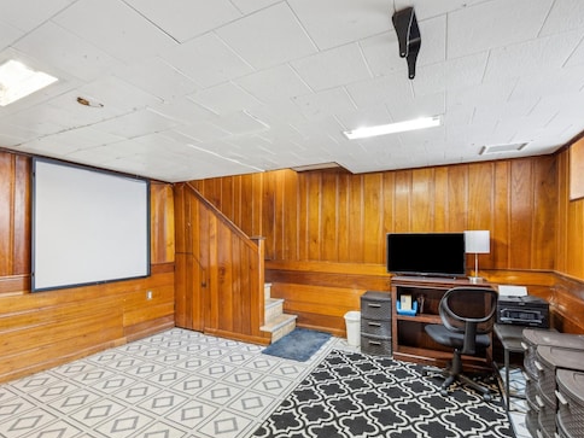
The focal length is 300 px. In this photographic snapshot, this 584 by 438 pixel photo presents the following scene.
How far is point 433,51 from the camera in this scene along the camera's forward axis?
1503mm

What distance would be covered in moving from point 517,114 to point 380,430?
2.59 m

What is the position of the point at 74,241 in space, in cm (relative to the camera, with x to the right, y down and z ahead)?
(-264, 28, 357)

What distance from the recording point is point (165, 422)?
234cm

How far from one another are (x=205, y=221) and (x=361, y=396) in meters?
3.23

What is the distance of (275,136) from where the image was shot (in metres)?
2.80

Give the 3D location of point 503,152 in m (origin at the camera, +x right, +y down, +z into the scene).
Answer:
(2.30, -0.72, 3.30)

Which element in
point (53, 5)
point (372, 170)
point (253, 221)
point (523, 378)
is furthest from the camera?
point (253, 221)

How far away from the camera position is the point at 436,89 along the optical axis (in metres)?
1.90

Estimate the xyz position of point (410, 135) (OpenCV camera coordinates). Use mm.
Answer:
(1076, -755, 2756)

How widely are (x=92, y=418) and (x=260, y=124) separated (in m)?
2.79

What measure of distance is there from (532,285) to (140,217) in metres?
5.17

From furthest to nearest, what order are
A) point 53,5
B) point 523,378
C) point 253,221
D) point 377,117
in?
1. point 253,221
2. point 523,378
3. point 377,117
4. point 53,5

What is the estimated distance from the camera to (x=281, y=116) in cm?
231

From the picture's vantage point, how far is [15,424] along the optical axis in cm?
232

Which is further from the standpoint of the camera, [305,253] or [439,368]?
[305,253]

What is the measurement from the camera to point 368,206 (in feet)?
14.0

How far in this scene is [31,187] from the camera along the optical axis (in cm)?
324

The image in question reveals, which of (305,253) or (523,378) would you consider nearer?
(523,378)

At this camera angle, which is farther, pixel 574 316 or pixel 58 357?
pixel 58 357

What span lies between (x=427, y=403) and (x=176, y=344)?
10.4ft

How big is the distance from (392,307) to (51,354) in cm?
401

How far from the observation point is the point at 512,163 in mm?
3560
